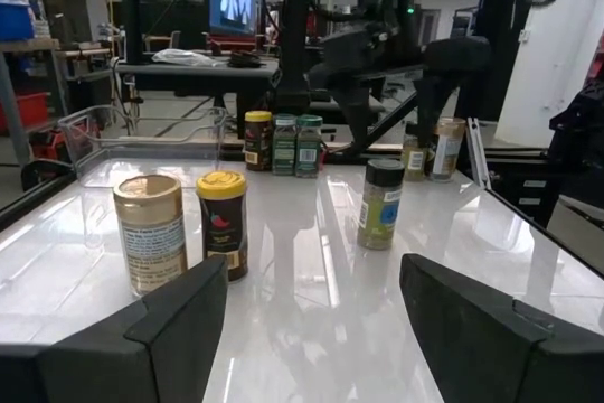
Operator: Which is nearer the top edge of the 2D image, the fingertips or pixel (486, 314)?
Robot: the fingertips
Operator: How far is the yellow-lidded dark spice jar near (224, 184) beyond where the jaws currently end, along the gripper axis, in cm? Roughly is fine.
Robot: 23 cm
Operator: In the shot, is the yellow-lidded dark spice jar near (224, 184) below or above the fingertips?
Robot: above
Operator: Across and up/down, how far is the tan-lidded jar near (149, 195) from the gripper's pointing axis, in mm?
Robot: left: 123 mm / down: 40 mm
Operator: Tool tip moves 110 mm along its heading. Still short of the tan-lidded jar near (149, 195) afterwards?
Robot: yes
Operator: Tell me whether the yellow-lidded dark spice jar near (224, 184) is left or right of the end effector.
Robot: left
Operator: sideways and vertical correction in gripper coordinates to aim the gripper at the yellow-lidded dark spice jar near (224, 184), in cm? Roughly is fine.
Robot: left: 7 cm / down: 4 cm
